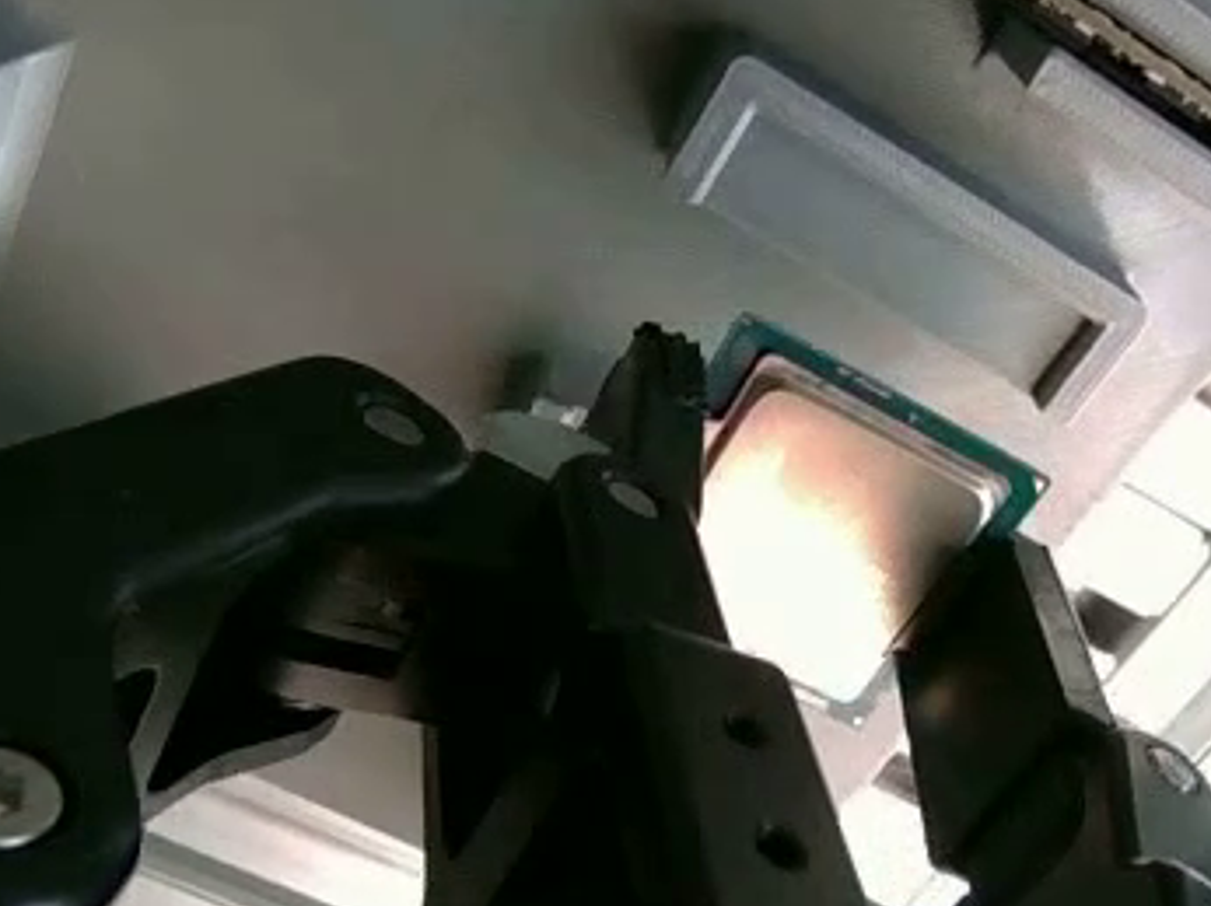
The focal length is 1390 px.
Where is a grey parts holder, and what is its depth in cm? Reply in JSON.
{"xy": [792, 166], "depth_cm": 15.8}
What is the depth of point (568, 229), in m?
0.173
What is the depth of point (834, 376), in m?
0.145
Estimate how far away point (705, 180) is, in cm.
15.7
